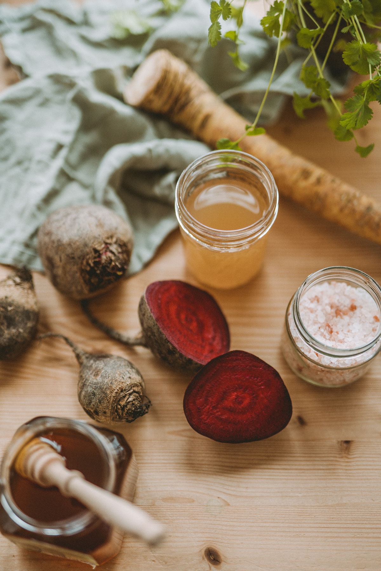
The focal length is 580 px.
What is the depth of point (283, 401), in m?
0.429
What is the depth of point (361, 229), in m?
0.482
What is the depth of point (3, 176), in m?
0.499
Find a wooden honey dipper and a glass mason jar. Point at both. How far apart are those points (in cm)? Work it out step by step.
Wooden honey dipper: pixel (85, 491), depth ≈ 32.9 cm
Glass mason jar: pixel (228, 244), depth ≈ 41.7 cm
Difference in the image plane ≈ 17.0 cm
Depth difference = 41.7 - 32.9 = 8.8 cm
Distance = sqrt(difference in the image plane^2 + depth difference^2) = sqrt(17.0^2 + 8.8^2) = 19.1 cm
